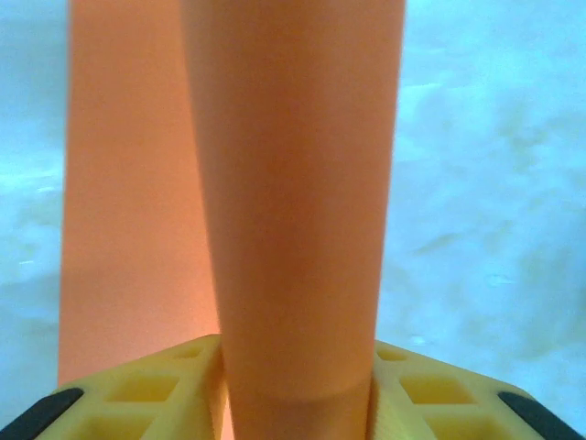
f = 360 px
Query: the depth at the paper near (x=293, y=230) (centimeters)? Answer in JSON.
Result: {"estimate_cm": 5.3}
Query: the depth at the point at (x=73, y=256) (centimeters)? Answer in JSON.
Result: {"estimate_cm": 10.6}
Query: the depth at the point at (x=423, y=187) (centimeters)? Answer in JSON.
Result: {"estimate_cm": 15.0}
